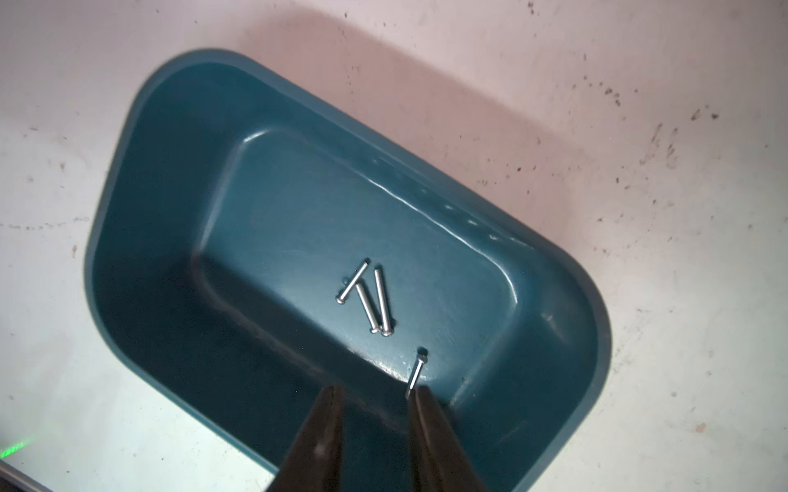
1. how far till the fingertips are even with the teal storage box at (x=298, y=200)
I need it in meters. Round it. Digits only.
0.12
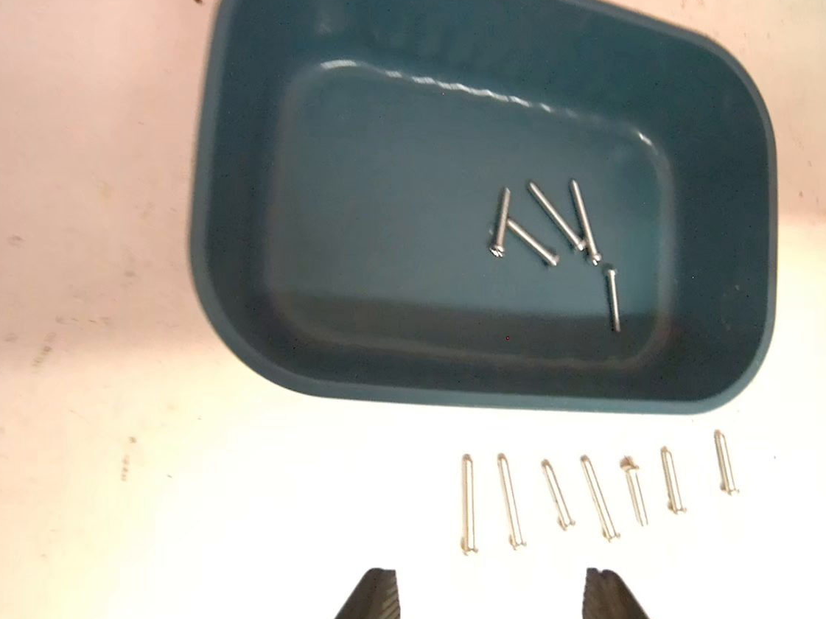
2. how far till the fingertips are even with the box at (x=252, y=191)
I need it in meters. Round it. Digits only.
0.15
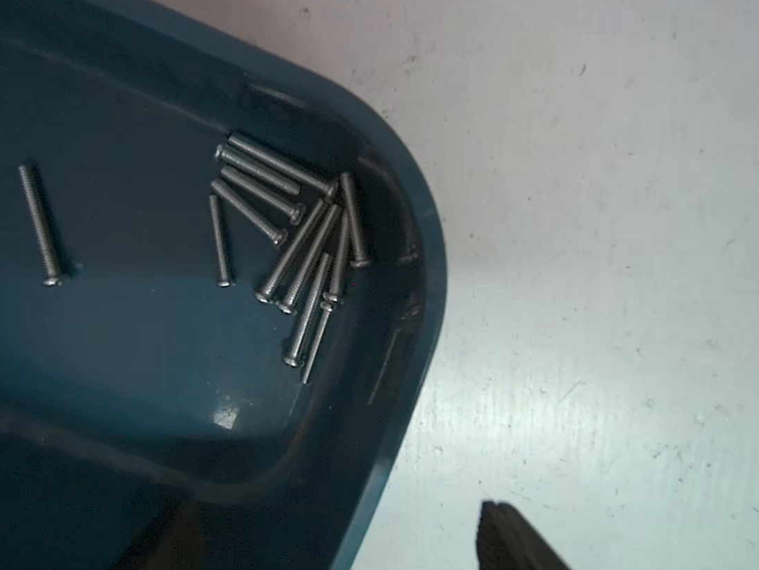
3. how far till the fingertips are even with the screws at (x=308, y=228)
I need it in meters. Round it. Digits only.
0.10
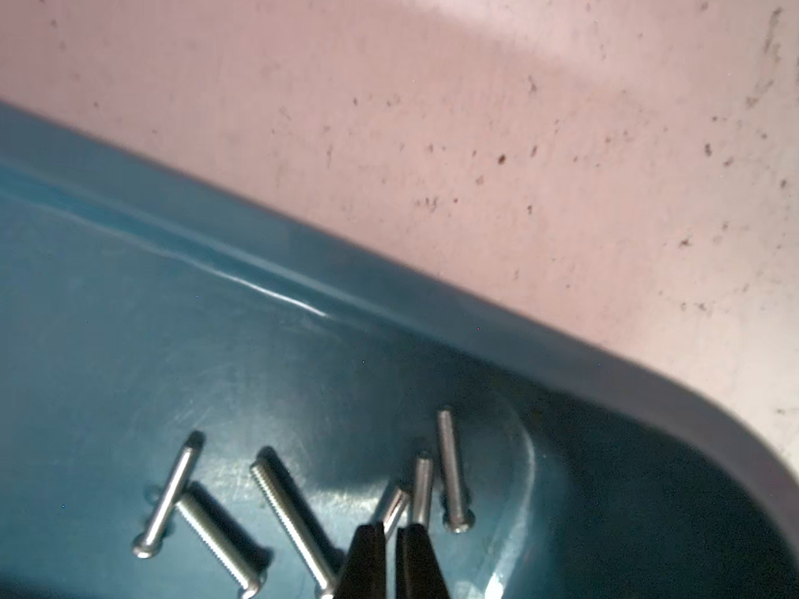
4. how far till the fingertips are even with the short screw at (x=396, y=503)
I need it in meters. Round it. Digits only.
0.02
